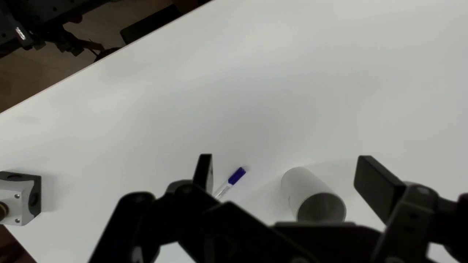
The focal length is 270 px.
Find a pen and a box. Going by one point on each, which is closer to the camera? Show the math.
Pen: pixel (236, 176), depth ≈ 53.1 cm
Box: pixel (22, 200), depth ≈ 46.8 cm
Comparison: 46.8 < 53.1
Answer: box
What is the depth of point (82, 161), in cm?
51.2
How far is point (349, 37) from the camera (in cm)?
49.4
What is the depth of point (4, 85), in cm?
125.3
